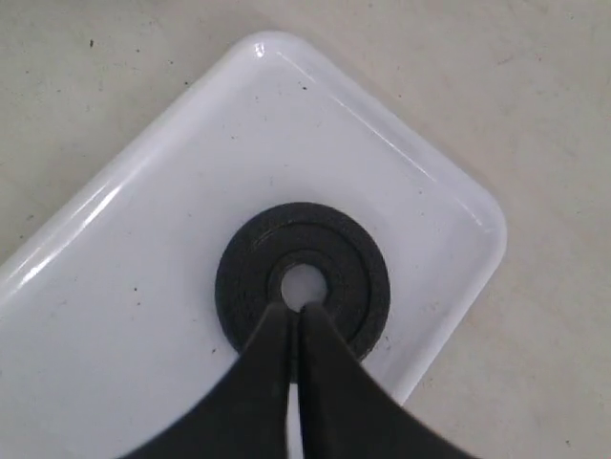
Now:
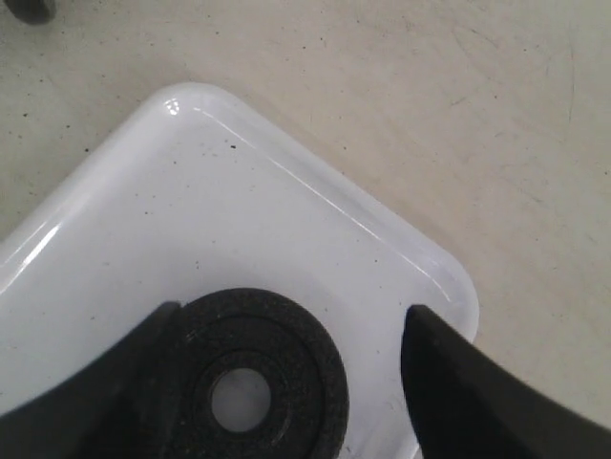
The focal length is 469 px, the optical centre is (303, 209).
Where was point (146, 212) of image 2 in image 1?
[232, 137]
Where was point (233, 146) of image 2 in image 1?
[304, 88]
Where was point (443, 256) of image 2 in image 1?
[479, 193]
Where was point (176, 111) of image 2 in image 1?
[262, 53]
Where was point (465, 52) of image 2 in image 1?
[516, 16]
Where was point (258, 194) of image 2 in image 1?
[323, 129]
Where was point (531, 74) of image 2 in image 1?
[575, 39]
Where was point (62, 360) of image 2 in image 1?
[166, 246]
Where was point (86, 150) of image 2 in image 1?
[185, 83]
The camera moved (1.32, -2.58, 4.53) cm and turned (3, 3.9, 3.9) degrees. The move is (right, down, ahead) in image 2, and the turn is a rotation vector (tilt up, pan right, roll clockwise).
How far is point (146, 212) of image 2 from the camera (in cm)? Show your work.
Match in image 1: (232, 137)
Lens distortion: small
With the camera's turn undone = (232, 137) rotated by (-3, -3.9, -3.9) degrees = (196, 167)
Disparity in x = 196 - 146 = 50 px
Pixels from centre = 196 - 303 = -107 px
Depth = (focal length * move right - pixels from centre * move ahead) / disparity = (469 * 1.32 - (-107) * 4.53) / 50 = (619.08 - (-484.71)) / 50 = 1103.79 / 50 = 22.1 cm
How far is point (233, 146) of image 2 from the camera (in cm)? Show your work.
Match in image 1: (304, 88)
Lens distortion: small
With the camera's turn undone = (304, 88) rotated by (-3, -3.9, -3.9) degrees = (265, 115)
Disparity in x = 265 - 233 = 32 px
Pixels from centre = 265 - 303 = -38 px
Depth = (focal length * move right - pixels from centre * move ahead) / disparity = (469 * 1.32 - (-38) * 4.53) / 32 = (619.08 - (-172.14)) / 32 = 791.22 / 32 = 24.7 cm
